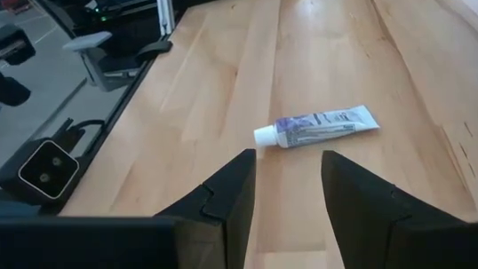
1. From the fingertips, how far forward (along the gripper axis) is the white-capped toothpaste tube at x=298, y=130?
0.125 m
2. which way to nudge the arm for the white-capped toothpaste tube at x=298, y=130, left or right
right
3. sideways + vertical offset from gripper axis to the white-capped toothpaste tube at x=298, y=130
0.016 m to the right, then 0.045 m down
